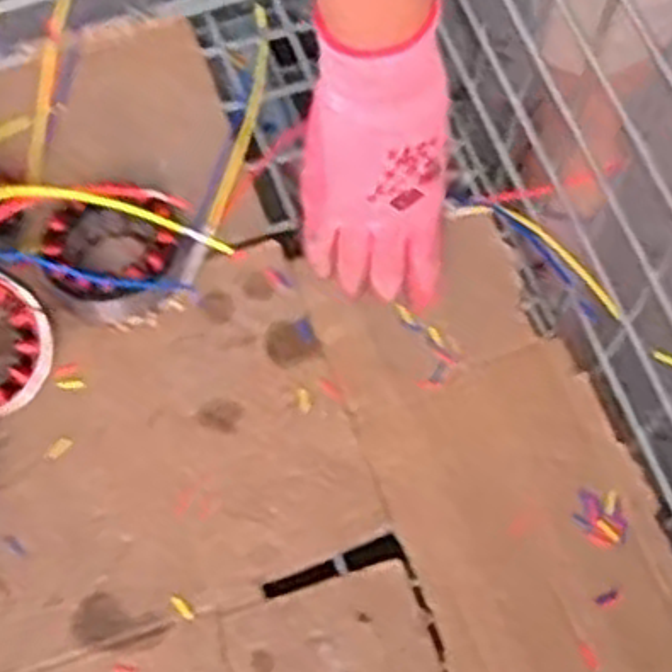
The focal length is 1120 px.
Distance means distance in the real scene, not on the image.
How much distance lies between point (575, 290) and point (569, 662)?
0.213 m

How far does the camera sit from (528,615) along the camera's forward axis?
627 mm

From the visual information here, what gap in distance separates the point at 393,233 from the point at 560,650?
0.248 m

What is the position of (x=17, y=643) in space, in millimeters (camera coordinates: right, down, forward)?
(-179, 173, 607)

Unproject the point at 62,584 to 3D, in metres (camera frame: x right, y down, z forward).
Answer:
(-0.157, 0.143, 0.623)

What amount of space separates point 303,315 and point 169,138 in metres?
0.170

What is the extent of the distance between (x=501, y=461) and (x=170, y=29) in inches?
15.05

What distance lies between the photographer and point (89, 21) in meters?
0.780

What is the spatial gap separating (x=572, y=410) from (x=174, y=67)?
363mm

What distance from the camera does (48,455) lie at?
651mm

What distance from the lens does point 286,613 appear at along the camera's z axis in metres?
0.622

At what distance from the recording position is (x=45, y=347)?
63.8cm

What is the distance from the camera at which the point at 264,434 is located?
0.667m

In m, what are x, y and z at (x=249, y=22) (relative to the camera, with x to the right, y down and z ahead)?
(-0.062, -0.218, 0.801)

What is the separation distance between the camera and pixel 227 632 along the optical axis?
61.6 cm

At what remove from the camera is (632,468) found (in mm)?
662

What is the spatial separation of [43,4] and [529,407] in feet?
1.336

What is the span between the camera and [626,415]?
25.22 inches
